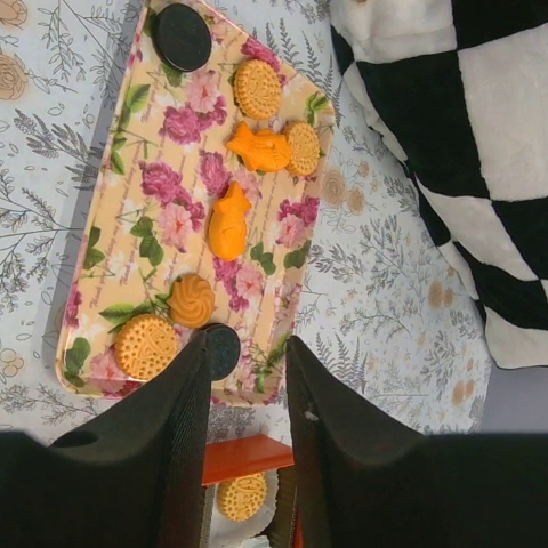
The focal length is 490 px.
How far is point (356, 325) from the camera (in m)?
0.552
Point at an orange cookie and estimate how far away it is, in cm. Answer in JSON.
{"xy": [145, 347], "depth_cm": 35.2}
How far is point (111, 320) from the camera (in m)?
0.344
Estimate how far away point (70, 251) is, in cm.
32.5
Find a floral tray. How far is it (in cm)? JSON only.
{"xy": [168, 170], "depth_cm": 36.6}
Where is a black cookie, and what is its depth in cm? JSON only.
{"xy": [182, 34], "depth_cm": 35.3}
